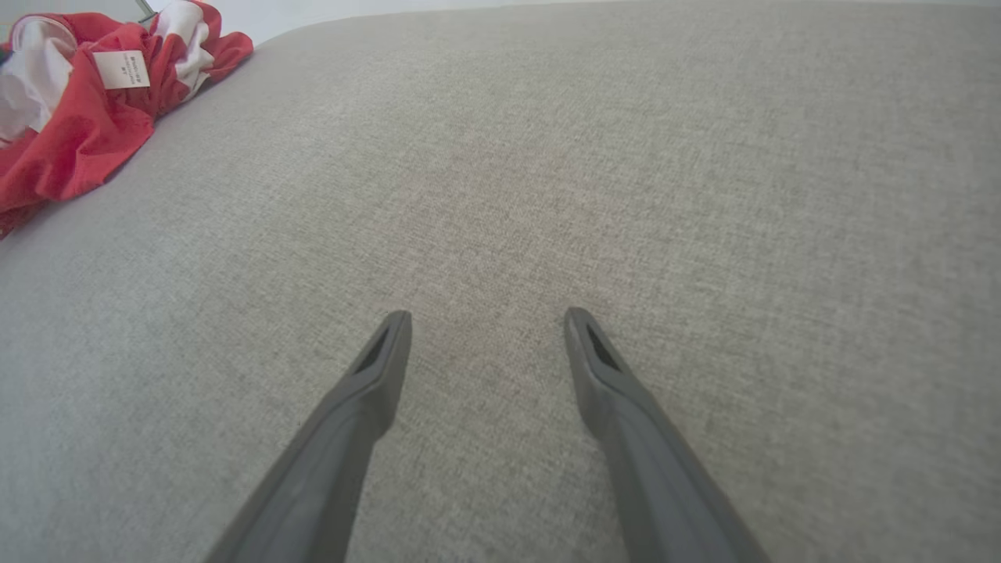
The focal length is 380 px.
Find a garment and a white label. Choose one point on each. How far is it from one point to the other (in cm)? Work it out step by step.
Garment: pixel (78, 148), depth ≈ 25.4 cm
White label: pixel (121, 68), depth ≈ 27.8 cm
Difference across the image ≈ 7.3 cm
Depth difference = 27.8 − 25.4 = 2.4 cm
Total distance = √(difference across the image² + depth difference²) = √(7.3² + 2.4²) = 7.7 cm
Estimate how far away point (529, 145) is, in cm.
14.8
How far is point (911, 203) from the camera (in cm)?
9.6
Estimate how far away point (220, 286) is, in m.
0.148
